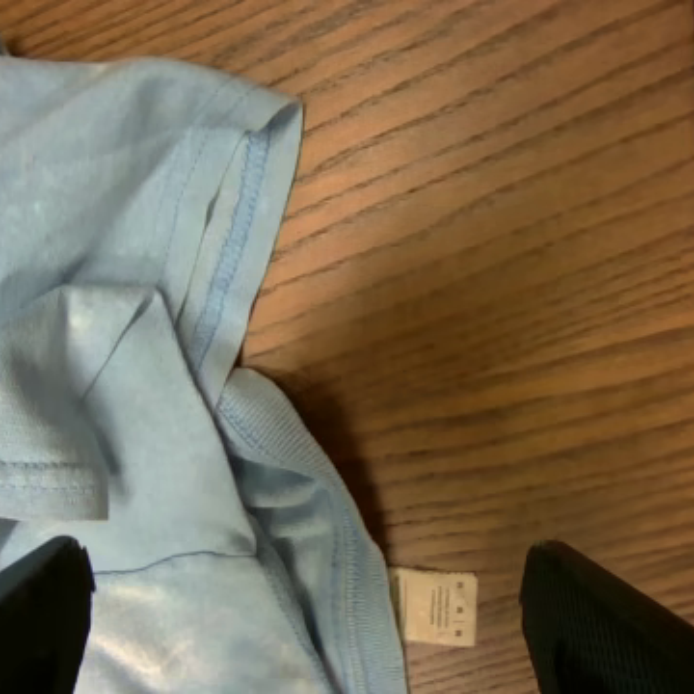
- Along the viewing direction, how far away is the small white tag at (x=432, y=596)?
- 20.5 centimeters
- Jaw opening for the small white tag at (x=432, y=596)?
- 2.6 centimeters
